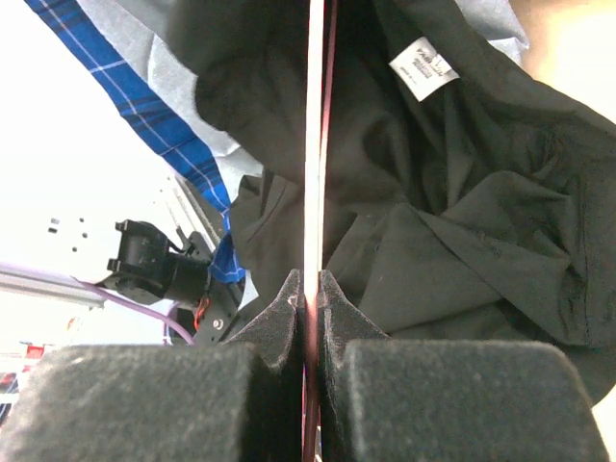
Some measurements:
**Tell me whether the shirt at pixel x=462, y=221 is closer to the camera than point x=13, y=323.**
yes

